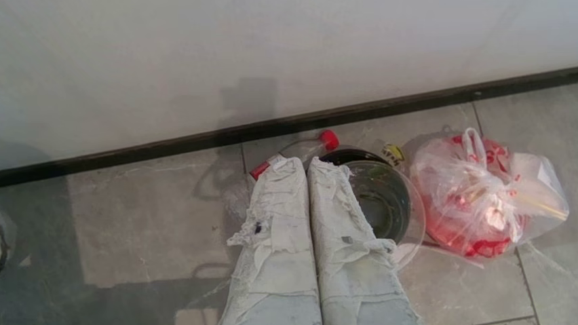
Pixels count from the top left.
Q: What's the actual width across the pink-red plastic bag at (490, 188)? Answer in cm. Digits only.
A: 18.8
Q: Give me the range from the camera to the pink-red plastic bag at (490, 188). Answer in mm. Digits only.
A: 607
